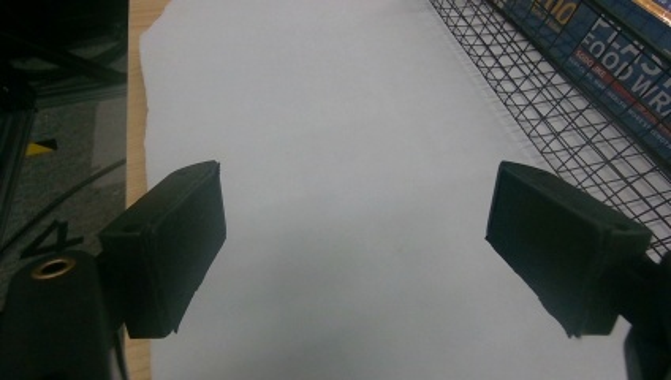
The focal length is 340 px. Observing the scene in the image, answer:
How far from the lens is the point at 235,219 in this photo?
17.2cm

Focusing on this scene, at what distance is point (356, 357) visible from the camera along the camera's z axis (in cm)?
14.0

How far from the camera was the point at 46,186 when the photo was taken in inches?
36.74

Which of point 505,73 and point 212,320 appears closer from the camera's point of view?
point 212,320

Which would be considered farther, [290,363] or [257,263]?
[257,263]

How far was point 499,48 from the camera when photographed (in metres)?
0.26

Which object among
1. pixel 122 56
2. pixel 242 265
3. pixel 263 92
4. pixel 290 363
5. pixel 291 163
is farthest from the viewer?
pixel 122 56

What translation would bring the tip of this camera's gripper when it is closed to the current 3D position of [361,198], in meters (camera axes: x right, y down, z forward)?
(0.009, 0.009, 0.074)

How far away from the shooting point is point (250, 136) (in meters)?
0.20

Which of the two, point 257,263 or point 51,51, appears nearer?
point 257,263

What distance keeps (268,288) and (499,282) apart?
10.7 cm

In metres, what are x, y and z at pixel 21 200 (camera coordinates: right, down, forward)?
(-0.838, 0.026, 0.908)

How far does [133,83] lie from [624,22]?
0.27 metres

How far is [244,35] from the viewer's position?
25.7 cm

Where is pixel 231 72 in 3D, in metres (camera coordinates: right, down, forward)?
(-0.071, -0.080, 0.233)

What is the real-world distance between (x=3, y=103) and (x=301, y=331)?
4.464 ft

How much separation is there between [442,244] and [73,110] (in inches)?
51.50

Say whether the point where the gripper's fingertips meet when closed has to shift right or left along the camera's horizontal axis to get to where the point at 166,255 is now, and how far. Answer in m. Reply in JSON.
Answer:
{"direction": "left", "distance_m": 0.040}

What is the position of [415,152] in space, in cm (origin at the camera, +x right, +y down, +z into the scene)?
(4.6, -2.2, 20.0)

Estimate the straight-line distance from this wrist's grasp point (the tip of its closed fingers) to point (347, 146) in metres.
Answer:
0.10

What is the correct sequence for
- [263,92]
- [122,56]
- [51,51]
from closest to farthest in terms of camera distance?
[263,92] < [51,51] < [122,56]

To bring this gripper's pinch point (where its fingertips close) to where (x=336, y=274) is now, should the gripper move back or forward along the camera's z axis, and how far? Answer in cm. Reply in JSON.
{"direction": "forward", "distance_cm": 5.1}

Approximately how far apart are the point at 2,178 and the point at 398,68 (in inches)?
45.97

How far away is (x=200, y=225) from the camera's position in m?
0.09

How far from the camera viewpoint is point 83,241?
850 millimetres

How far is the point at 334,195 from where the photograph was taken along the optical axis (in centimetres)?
18.2

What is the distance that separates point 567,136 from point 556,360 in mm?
135
